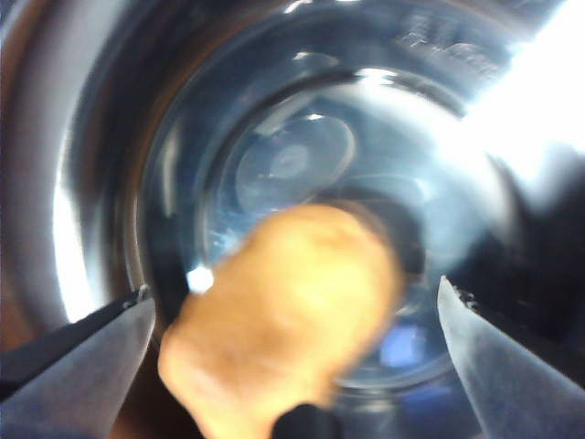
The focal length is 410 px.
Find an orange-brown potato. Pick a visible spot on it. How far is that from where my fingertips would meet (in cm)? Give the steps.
Where the fingertips would meet: pixel (299, 297), depth ≈ 13.4 cm
Orange-brown potato: pixel (282, 311), depth ≈ 11.9 cm
Ahead = object depth - fingertip depth = 11.9 - 13.4 = -1.5 cm
Right of the fingertips ≈ -0.5 cm
Down from the fingertips ≈ 0.1 cm
Straight-line distance = √(ahead² + right² + down²) = √((-1.5)² + (-0.5)² + 0.1²) = 1.6 cm
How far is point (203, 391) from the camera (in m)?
0.125
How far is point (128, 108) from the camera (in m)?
0.157
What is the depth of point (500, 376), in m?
0.101
